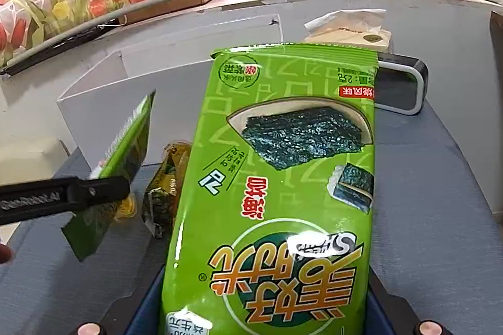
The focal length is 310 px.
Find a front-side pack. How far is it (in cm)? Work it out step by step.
Location: (277, 202)
Edge pixels: (176, 212), (371, 227)
Apparent size = √((371 − 176)² + (227 − 212)²) = 196 px
True size ≈ 6.8 cm
Depth = focal length × true size / apparent size = 310 × 6.8 / 196 = 10.8 cm
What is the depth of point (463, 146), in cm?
71.2
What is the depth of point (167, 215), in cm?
27.8
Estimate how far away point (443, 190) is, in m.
0.273
